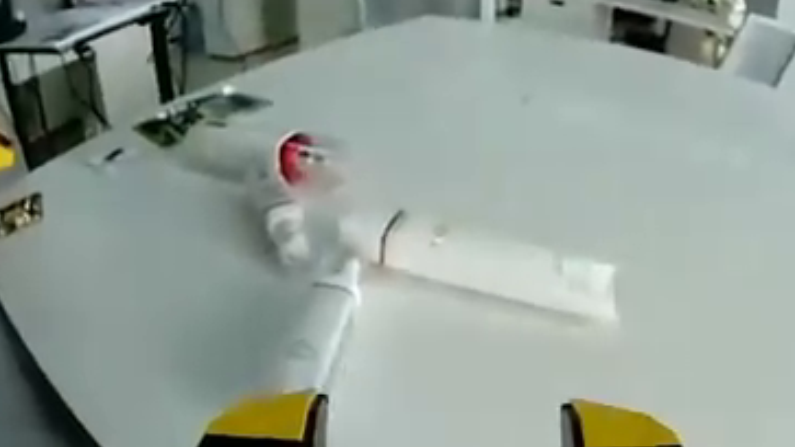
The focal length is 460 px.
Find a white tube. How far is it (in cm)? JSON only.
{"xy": [513, 270], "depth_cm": 28.3}
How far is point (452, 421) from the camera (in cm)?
20.7
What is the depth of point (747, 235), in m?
0.35
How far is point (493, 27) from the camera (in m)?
1.09
